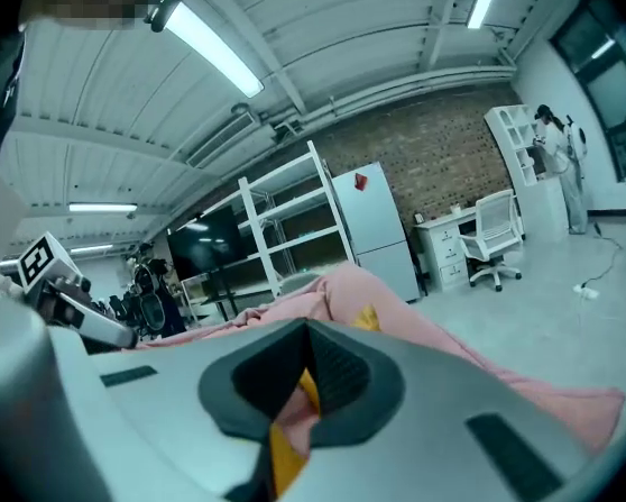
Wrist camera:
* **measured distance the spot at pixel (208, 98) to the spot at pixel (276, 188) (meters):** 1.4
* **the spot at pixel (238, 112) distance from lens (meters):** 1.3
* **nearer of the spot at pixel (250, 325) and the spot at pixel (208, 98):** spot at pixel (250, 325)
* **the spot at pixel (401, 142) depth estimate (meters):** 1.8
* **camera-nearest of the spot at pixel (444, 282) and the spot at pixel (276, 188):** spot at pixel (444, 282)
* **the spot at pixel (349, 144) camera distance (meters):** 2.0
